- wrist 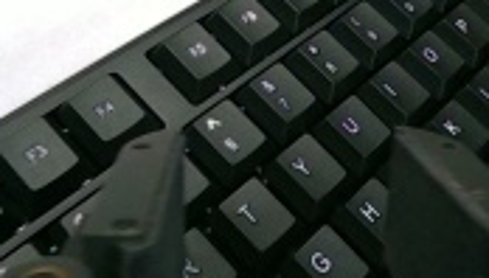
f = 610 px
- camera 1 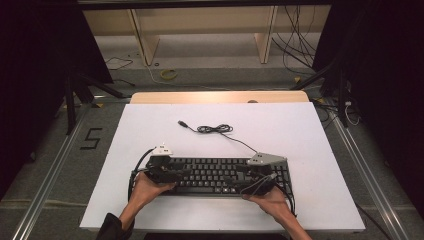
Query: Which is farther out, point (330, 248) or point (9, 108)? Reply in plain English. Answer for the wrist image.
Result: Measured from the camera, the farther of point (330, 248) and point (9, 108) is point (9, 108).
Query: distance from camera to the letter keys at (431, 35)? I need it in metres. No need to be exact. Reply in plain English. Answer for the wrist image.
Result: The distance from the camera to the letter keys at (431, 35) comes out to 0.18 m.
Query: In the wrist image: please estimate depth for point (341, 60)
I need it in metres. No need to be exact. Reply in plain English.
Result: Relative to the camera, point (341, 60) sits at a depth of 0.16 m.
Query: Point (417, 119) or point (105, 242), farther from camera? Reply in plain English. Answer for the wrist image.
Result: Of point (417, 119) and point (105, 242), the one sitting further away is point (417, 119).
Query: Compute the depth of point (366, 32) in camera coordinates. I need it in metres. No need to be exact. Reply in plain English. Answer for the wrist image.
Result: The z-distance from the camera to point (366, 32) is 0.17 m.
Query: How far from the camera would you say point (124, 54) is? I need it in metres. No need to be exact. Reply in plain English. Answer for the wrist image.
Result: The depth at point (124, 54) is 0.15 m.
